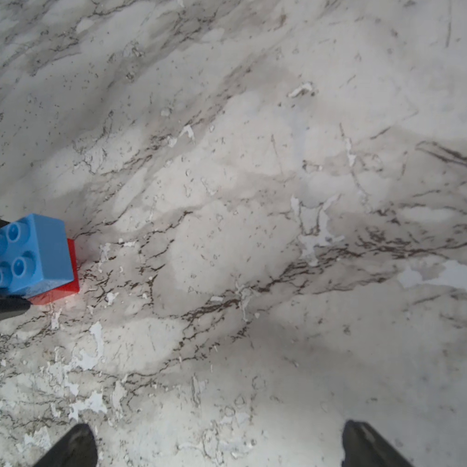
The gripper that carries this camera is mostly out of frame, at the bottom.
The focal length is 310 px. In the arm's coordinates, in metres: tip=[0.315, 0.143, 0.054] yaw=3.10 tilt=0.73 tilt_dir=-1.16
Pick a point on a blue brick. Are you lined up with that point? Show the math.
Blue brick: pixel (21, 258)
Where the gripper would land, going straight down: (252, 408)
Offset right in the picture ≈ -0.100 m
Offset up in the picture ≈ 0.061 m
Picture right, in the arm's axes = (cos(yaw), sin(yaw)) = (cos(3.10), sin(3.10)) = (-0.999, 0.042)
Picture up, in the arm's axes = (-sin(yaw), cos(yaw)) = (-0.042, -0.999)
Move = offset right · picture right + offset up · picture up = -0.100 · (-0.999, 0.042) + 0.061 · (-0.042, -0.999) = (0.097, -0.065) m
Target = tip + move = (0.315, 0.143) + (0.097, -0.065) = (0.412, 0.078) m
Distance to move = √(0.097² + (-0.065)²) = 0.117 m
Lined up (within 0.02 m)? 0.117 ≥ 0.02, so no
